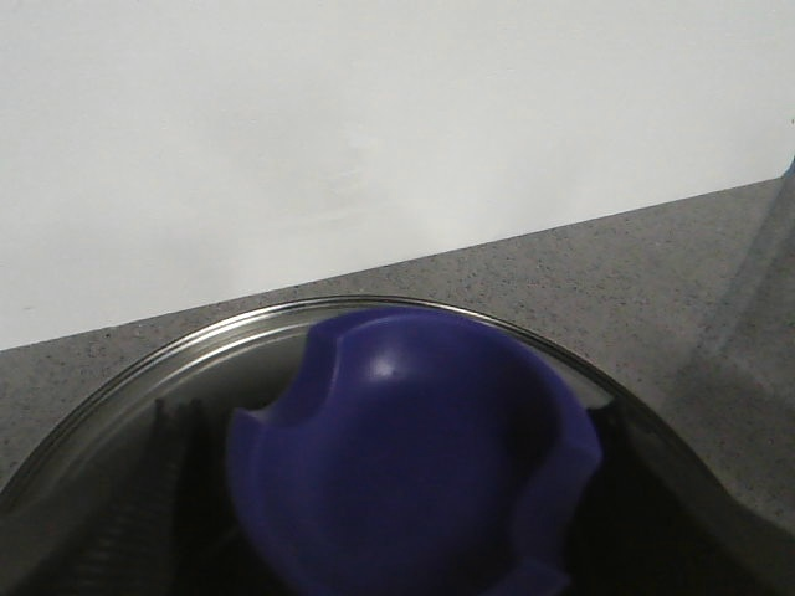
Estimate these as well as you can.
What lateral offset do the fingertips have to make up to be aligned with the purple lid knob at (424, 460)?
0.2 in right
